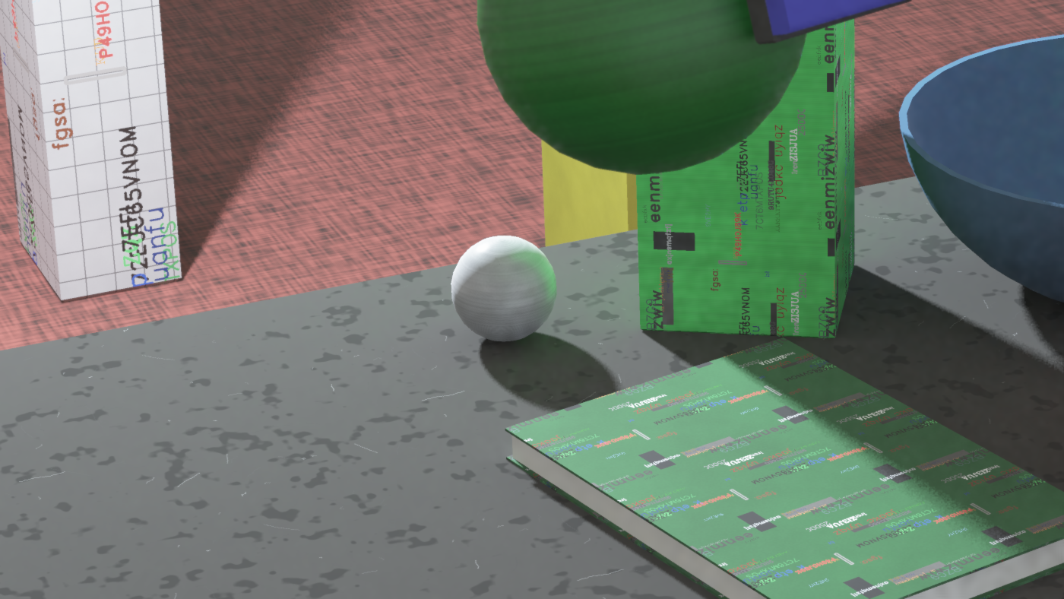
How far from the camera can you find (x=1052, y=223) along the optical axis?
1.357m

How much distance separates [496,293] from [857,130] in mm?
2115

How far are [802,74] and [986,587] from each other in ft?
0.761

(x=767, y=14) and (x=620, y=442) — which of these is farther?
(x=620, y=442)

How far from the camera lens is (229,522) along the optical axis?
1289 mm

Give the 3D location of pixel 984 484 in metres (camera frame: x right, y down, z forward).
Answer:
(0.153, 0.063, 1.268)

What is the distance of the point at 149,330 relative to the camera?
1437mm

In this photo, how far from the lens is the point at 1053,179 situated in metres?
1.499

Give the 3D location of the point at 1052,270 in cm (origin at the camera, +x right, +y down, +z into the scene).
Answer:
(19.1, -1.0, 137.7)

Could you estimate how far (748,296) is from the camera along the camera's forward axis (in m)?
1.406

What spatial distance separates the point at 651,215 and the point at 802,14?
0.748 m

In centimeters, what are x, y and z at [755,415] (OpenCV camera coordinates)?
(7.9, 4.1, 132.2)

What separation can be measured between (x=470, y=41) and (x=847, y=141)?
232.8 centimetres

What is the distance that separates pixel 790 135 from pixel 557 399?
5.09 inches

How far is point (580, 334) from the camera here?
1.419m

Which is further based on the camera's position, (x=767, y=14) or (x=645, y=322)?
(x=645, y=322)

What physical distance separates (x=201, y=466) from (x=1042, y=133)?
0.388 meters

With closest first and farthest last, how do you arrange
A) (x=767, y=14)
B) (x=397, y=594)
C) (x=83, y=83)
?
(x=767, y=14), (x=397, y=594), (x=83, y=83)

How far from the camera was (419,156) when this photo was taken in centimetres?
345.9

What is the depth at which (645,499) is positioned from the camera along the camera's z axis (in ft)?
4.157

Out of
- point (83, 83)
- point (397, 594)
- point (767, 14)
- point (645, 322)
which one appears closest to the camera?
point (767, 14)

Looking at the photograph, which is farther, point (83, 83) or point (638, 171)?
point (83, 83)

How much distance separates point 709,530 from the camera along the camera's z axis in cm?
124.5
